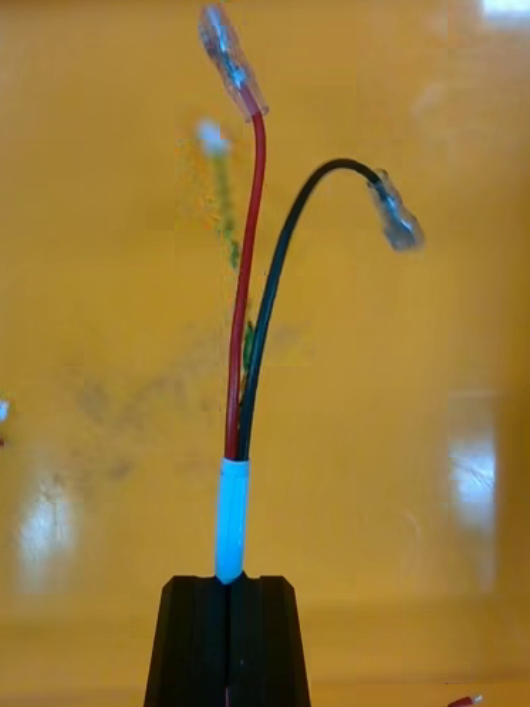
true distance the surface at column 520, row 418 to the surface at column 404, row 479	45 millimeters
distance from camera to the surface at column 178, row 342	179 millimeters
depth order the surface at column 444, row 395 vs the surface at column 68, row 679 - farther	the surface at column 68, row 679
